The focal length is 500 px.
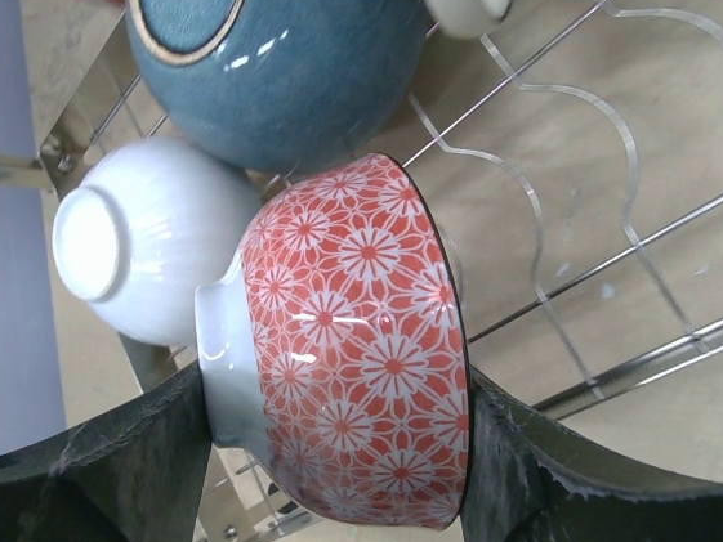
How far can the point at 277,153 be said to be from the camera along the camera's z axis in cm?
22.1

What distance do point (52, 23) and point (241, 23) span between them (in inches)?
14.80

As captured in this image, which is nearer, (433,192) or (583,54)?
(583,54)

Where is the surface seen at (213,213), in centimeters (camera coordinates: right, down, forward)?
(-7.1, -2.8, 24.2)

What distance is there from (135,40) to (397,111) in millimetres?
131

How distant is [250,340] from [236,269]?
0.072 feet

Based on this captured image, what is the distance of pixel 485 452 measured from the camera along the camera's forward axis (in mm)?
100

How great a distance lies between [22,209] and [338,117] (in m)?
0.444

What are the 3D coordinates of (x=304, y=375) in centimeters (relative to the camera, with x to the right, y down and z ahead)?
(-1.2, 2.3, 10.8)

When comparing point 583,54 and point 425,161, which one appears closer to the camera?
point 583,54

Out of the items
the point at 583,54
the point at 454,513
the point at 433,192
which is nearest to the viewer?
the point at 454,513

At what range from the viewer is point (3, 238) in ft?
1.591

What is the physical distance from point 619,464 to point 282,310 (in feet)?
0.235

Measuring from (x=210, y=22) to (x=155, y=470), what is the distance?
0.513ft

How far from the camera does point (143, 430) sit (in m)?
0.089

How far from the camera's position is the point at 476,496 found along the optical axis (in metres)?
0.107

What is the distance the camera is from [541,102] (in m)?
0.236

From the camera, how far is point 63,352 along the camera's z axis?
0.476m

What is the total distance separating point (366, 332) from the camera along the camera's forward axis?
10.6cm

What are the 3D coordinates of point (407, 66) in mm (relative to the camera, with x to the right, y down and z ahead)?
(19, -84, 207)

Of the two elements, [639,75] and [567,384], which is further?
[567,384]

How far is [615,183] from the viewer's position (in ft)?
0.727

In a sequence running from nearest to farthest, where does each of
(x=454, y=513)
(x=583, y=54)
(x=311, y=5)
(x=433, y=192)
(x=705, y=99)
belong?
(x=454, y=513) < (x=311, y=5) < (x=705, y=99) < (x=583, y=54) < (x=433, y=192)
